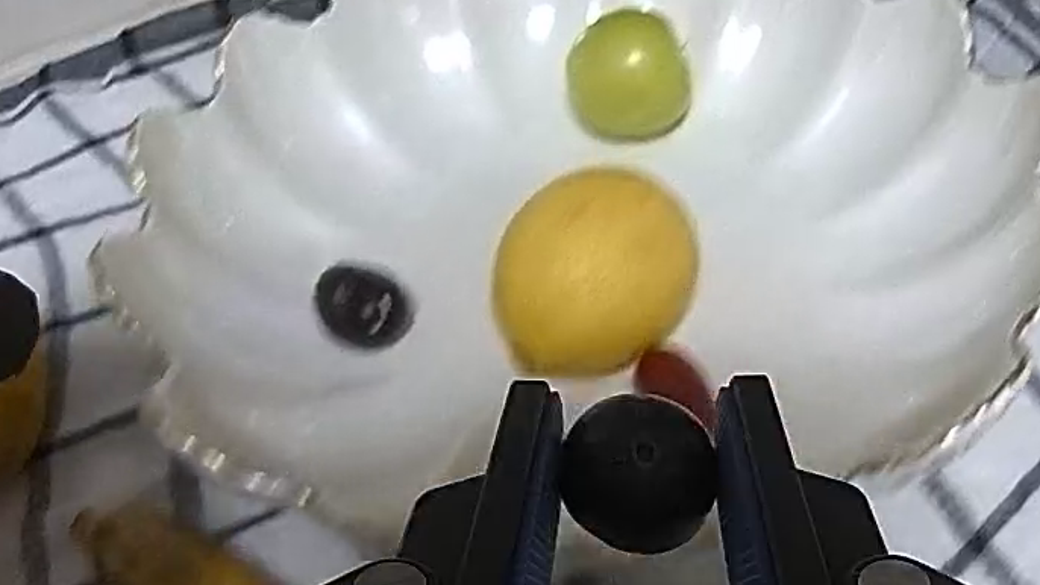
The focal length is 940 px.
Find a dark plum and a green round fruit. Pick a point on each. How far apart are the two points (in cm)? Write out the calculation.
Dark plum: pixel (366, 305), depth: about 26.8 cm
Green round fruit: pixel (626, 75), depth: about 33.6 cm
Gap in the image plane: about 10.6 cm
Depth gap = 33.6 - 26.8 = 6.8 cm
Distance = sqrt(gap in the image plane^2 + depth gap^2) = sqrt(10.6^2 + 6.8^2) = 12.6 cm
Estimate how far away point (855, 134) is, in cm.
33.5
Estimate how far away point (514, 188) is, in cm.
34.1
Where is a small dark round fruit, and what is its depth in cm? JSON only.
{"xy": [642, 472], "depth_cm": 11.3}
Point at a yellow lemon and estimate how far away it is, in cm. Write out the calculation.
Location: (596, 272)
Opposite edges: (594, 167), (594, 378)
Size in pixels = 378 - 167 = 211 px
Actual size: about 5.8 cm
Distance = focal length * actual size / size in pixels = 940 * 5.8 / 211 = 25.8 cm
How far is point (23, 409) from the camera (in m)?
0.24
